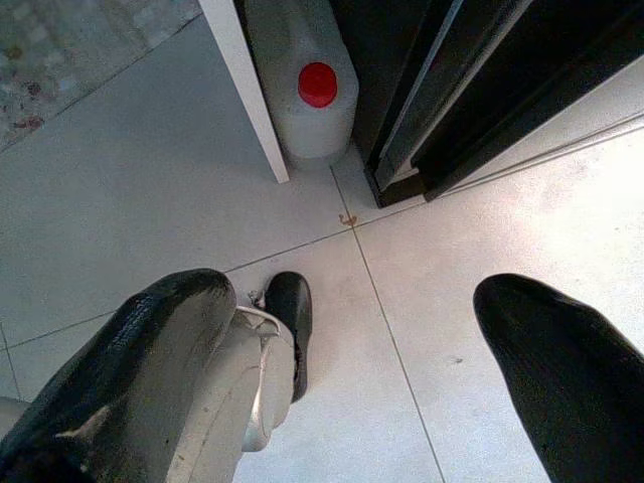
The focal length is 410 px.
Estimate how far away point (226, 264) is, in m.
0.664
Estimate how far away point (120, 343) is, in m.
0.065
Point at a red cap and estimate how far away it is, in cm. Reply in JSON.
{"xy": [318, 85], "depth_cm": 44.2}
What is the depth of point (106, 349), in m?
0.064
